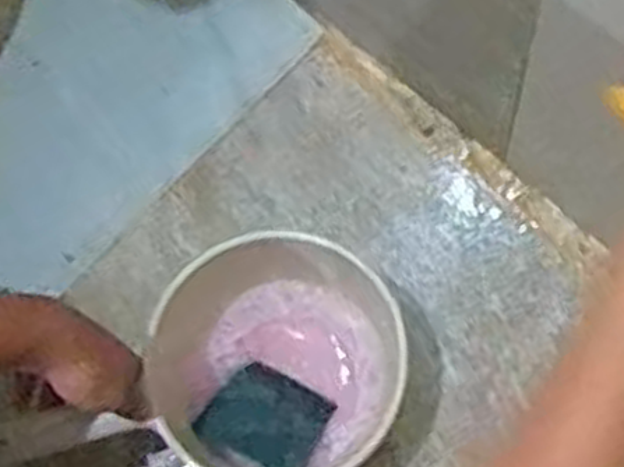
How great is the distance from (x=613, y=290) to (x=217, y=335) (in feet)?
1.424

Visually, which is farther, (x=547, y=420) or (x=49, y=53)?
(x=49, y=53)

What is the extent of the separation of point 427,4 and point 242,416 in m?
0.326

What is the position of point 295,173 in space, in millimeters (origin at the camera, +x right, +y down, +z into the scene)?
(-13, -48, 853)

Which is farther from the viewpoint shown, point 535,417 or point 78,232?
point 78,232

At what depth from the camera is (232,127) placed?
863 millimetres

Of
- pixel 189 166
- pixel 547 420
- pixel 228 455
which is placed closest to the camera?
pixel 547 420

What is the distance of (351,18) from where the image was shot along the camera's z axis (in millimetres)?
862

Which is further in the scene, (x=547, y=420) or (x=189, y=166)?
(x=189, y=166)

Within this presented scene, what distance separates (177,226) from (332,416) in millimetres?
193

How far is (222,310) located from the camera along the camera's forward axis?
797 mm

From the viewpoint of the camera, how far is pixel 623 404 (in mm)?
405

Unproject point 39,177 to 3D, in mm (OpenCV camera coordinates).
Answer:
(-212, -44, 858)

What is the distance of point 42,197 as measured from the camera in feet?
2.798

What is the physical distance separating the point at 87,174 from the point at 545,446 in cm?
53.8

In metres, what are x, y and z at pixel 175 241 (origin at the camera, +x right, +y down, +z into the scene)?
(-0.106, 0.006, 0.839)

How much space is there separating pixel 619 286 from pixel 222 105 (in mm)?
514

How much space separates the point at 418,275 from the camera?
2.698 feet

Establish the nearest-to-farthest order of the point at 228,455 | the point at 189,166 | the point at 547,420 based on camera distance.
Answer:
the point at 547,420 → the point at 228,455 → the point at 189,166

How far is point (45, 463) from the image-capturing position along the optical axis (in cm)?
79.3

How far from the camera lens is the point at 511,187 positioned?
83.0cm

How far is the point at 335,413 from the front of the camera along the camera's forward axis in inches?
31.19

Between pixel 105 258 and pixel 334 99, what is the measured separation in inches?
8.68
